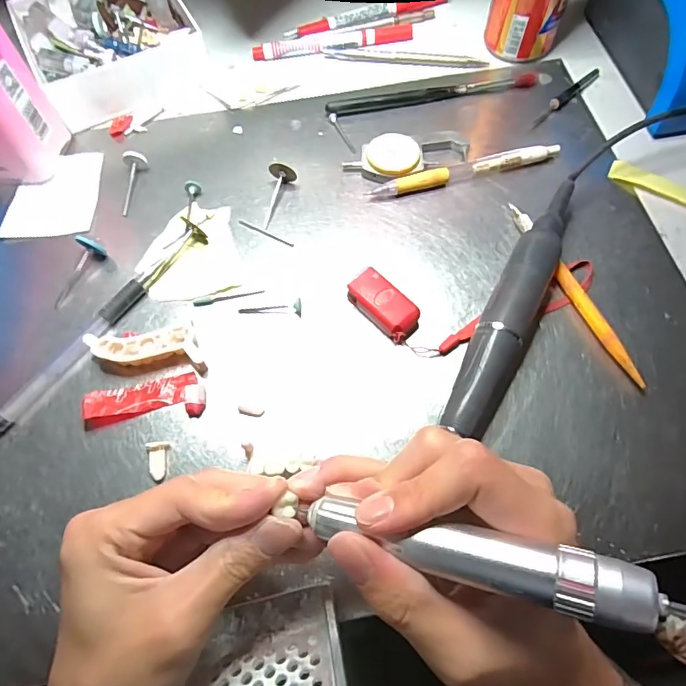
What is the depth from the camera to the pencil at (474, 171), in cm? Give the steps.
Edges: (365, 194), (559, 149)
True size parallel to the image plane ≈ 14.1 cm
Size in the image = √((559 − 365)² + (194 − 149)²) = 199 px
Focal length ≈ 460 px
Distance from the camera = focal length × true size ÷ size in the image = 460 × 14.1 ÷ 199 = 32.6 cm
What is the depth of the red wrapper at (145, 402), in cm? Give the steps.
Edges: (81, 412), (197, 381)
True size parallel to the image plane ≈ 6.8 cm
Size in the image = √((197 − 81)² + (412 − 381)²) = 120 px
Distance from the camera = focal length × true size ÷ size in the image = 460 × 6.8 ÷ 120 = 26.1 cm
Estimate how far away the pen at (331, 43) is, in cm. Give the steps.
Edges: (251, 53), (413, 30)
True size parallel to the image plane ≈ 13.9 cm
Size in the image = √((413 − 251)² + (53 − 30)²) = 164 px
Distance from the camera = focal length × true size ÷ size in the image = 460 × 13.9 ÷ 164 = 39.0 cm
